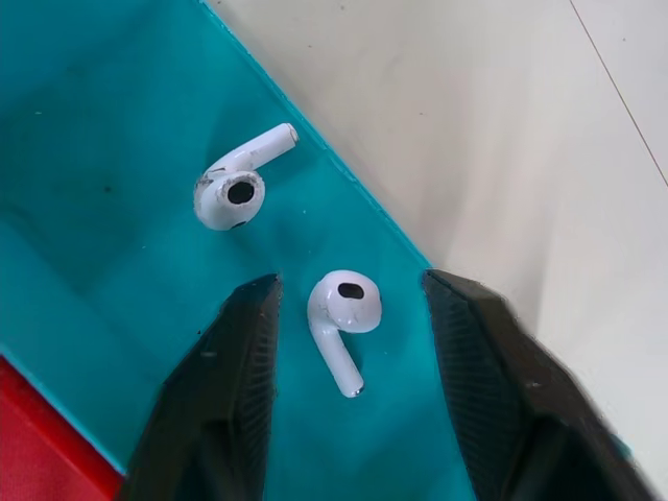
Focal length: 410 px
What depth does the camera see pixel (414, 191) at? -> around 0.134 m
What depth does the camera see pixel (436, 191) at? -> around 0.136 m
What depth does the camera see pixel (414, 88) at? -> around 0.135 m
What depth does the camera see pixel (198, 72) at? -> around 0.116 m
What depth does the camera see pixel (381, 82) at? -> around 0.132 m
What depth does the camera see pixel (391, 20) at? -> around 0.131 m
